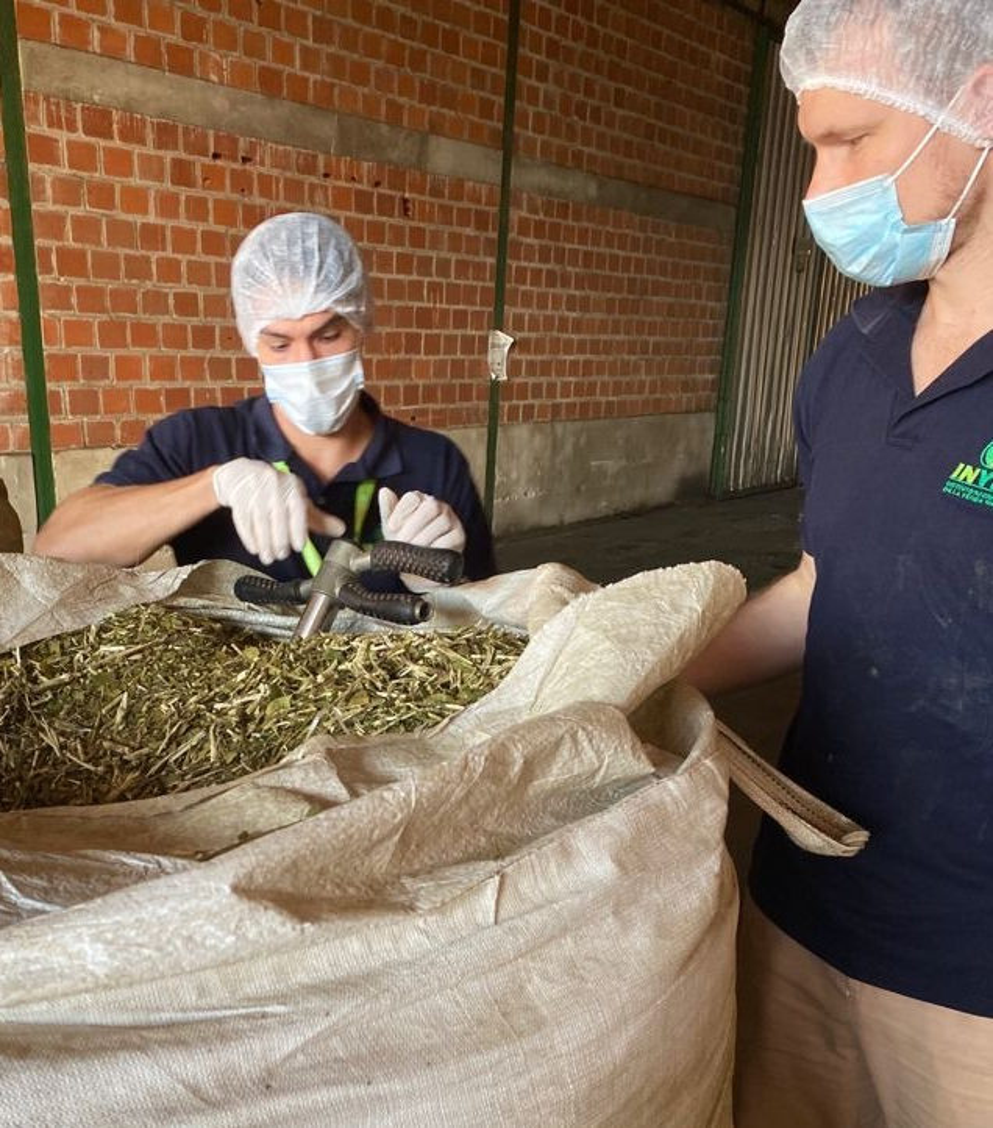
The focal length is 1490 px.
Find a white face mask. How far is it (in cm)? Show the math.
Pixel: (317, 391)
Endpoints: (266, 396), (364, 383)
Size in the image = √((364 - 266)² + (396 - 383)²) = 99 px
Actual size ≈ 12.6 cm
Depth = focal length × actual size / size in the image = 1490 × 12.6 / 99 = 189.6 cm
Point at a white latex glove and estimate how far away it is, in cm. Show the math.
Pixel: (269, 508)
Endpoints: (216, 469), (339, 535)
Size in the image = √((339 - 216)² + (535 - 469)²) = 140 px
Actual size ≈ 15.0 cm
Depth = focal length × actual size / size in the image = 1490 × 15.0 / 140 = 159.6 cm
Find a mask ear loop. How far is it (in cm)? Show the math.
Pixel: (929, 138)
Endpoints: (895, 180), (962, 86)
Size in the image = √((962 - 895)² + (180 - 86)²) = 115 px
Actual size ≈ 10.4 cm
Depth = focal length × actual size / size in the image = 1490 × 10.4 / 115 = 134.7 cm
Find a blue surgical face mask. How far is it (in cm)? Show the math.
Pixel: (882, 228)
Endpoints: (814, 236), (956, 221)
Size in the image = √((956 - 814)² + (236 - 221)²) = 143 px
Actual size ≈ 13.3 cm
Depth = focal length × actual size / size in the image = 1490 × 13.3 / 143 = 138.6 cm
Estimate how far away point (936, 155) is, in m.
1.350
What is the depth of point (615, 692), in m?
1.066
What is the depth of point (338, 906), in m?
0.945
